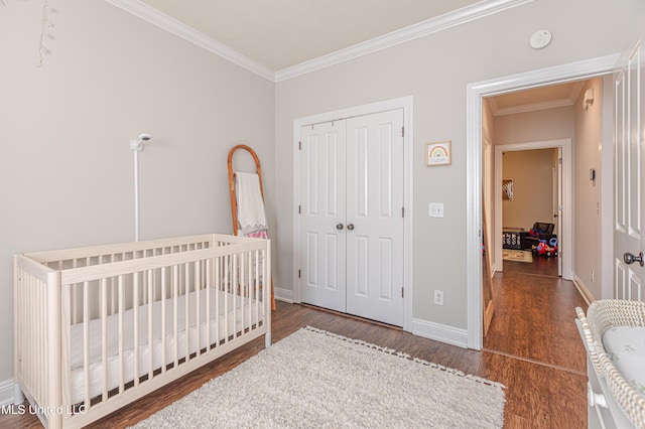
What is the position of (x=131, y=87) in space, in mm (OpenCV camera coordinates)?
(-1353, -903, 2191)

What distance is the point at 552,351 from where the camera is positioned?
222cm

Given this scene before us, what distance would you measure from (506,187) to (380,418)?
7202 mm

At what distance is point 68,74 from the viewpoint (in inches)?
74.0

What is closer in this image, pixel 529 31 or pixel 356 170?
pixel 529 31

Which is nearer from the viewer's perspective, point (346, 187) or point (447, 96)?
point (447, 96)

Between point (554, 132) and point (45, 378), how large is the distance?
568 centimetres

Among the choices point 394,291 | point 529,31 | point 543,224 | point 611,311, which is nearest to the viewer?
point 611,311

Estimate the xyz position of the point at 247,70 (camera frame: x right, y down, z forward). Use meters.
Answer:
(-0.75, -1.43, 3.08)

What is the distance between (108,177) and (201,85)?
1114mm

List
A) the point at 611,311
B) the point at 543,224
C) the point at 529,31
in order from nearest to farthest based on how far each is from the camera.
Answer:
the point at 611,311
the point at 529,31
the point at 543,224

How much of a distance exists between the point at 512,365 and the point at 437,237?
978 millimetres

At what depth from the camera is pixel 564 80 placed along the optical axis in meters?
1.98

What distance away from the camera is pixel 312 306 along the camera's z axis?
323cm

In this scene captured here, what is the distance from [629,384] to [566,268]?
4735 mm

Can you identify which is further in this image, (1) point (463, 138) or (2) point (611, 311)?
(1) point (463, 138)

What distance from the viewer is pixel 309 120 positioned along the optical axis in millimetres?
3172

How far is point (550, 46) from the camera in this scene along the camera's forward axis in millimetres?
2000

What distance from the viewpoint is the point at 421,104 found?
251 centimetres

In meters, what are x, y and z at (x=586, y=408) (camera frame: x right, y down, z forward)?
(1.37, 1.01, 1.61)

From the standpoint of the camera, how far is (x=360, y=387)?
179 centimetres

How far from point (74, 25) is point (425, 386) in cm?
303

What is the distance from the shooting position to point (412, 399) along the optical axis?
5.50 feet
